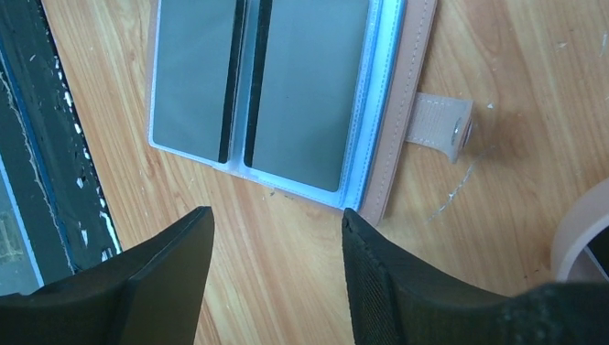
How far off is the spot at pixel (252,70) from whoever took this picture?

The depth is 7.6 inches.

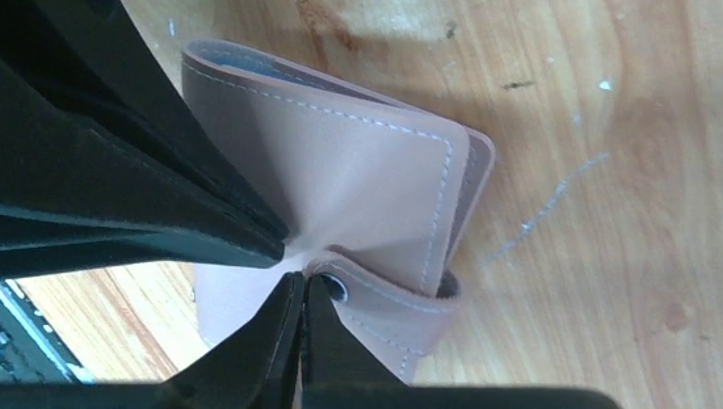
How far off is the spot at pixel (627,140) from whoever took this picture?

The depth is 4.9 inches.

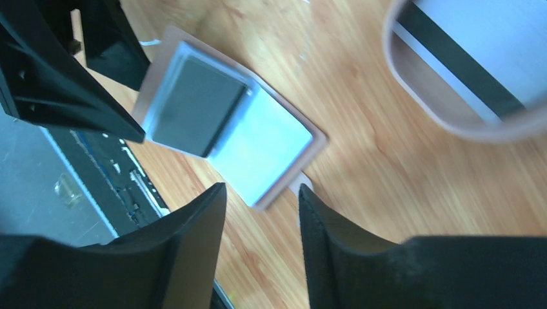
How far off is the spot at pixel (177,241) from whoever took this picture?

The depth is 2.9 inches.

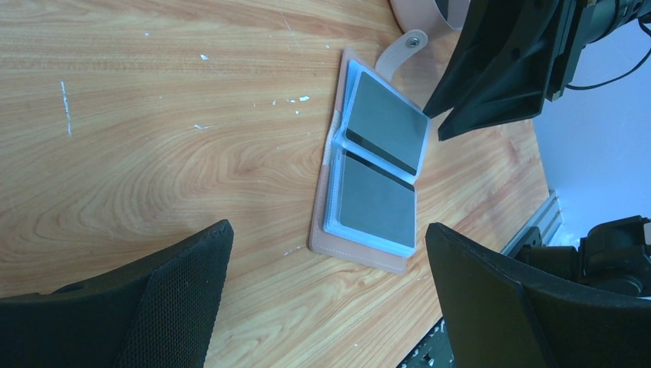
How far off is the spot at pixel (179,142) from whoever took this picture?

The depth is 6.4 inches.

